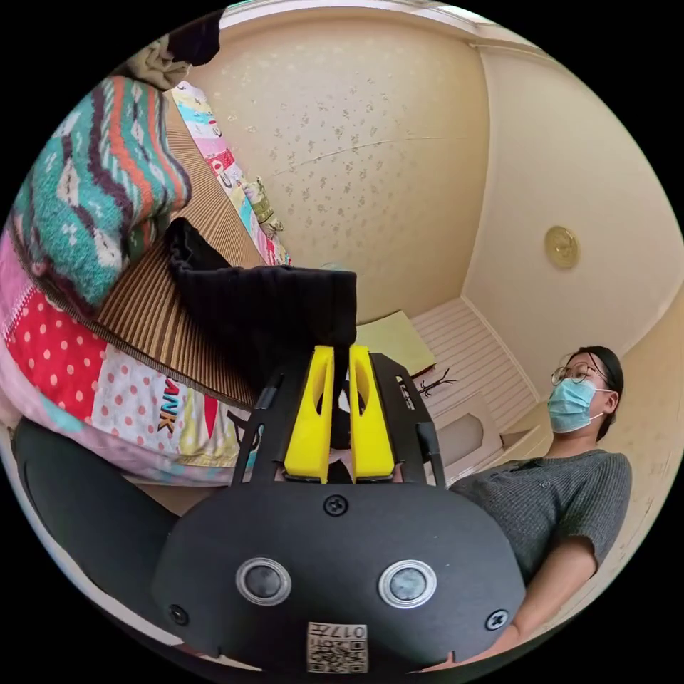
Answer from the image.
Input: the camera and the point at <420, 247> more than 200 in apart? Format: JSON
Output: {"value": false}
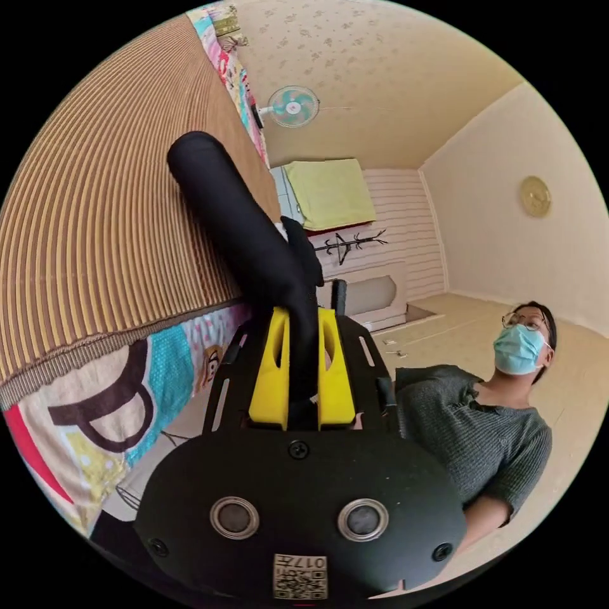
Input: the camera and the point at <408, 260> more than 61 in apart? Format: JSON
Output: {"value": true}
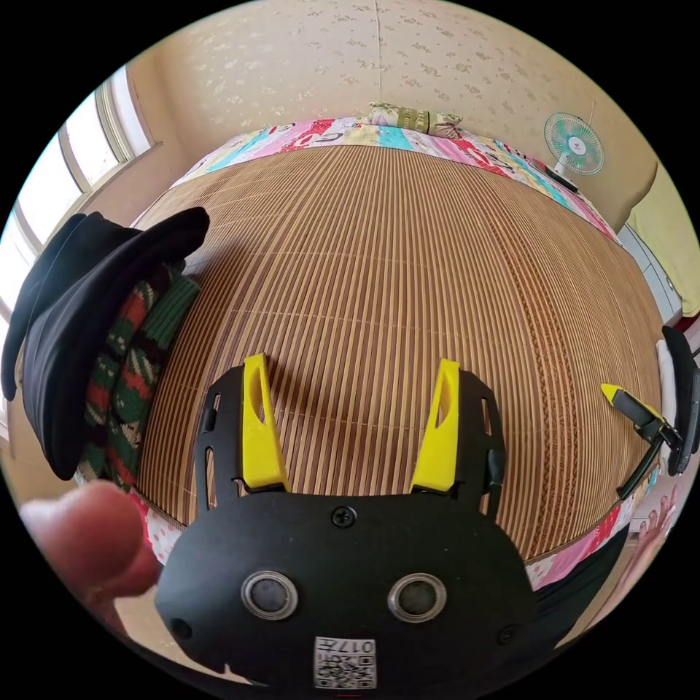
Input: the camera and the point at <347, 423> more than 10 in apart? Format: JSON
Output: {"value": false}
